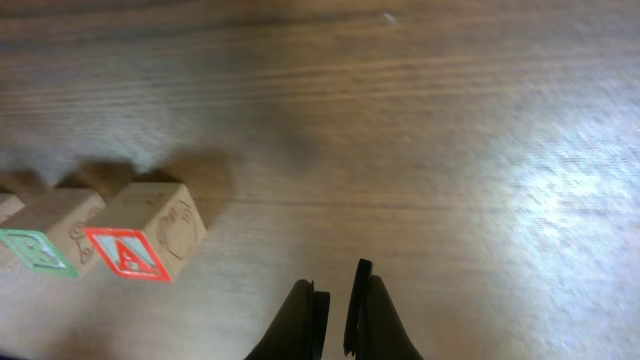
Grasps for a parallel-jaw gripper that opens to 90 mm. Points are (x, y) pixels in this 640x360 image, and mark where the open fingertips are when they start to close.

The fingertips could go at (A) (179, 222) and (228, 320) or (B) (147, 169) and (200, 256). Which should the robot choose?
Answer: B

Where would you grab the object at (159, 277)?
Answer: [[133, 163], [191, 260]]

